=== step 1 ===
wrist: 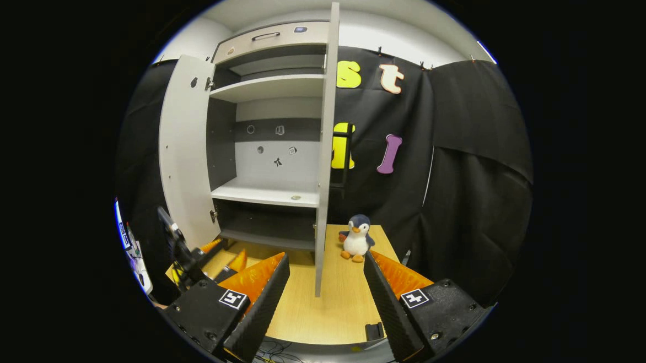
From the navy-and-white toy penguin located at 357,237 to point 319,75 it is 72.0 centimeters.
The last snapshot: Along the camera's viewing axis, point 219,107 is 55.7 centimeters out.
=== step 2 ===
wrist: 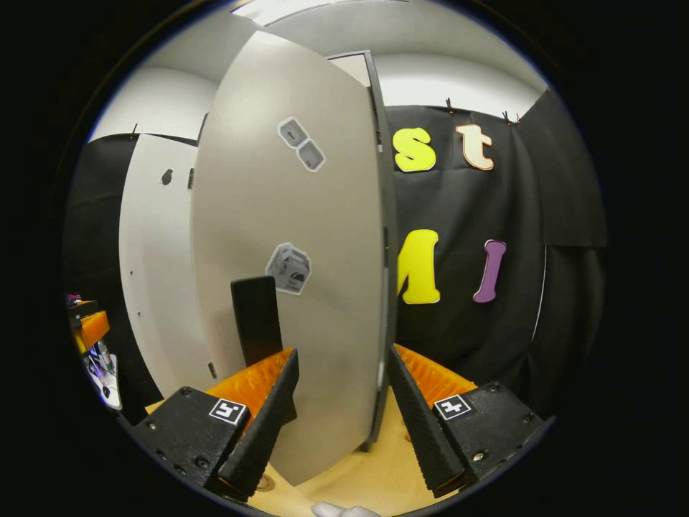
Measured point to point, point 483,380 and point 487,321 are 43.1 centimeters apart.
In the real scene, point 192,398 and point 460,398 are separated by 12.2 centimeters, point to point.
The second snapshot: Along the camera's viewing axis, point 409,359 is 12.3 centimeters out.
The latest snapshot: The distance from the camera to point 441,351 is 88.3 centimeters.
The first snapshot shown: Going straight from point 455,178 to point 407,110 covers 64.9 centimeters.
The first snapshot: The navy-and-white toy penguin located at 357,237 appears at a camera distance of 67.5 centimeters.
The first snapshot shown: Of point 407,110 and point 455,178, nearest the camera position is point 455,178.
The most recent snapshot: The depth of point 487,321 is 82.6 centimeters.
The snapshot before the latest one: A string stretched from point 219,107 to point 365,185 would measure 109.4 centimeters.
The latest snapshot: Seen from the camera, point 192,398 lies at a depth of 5.5 centimeters.
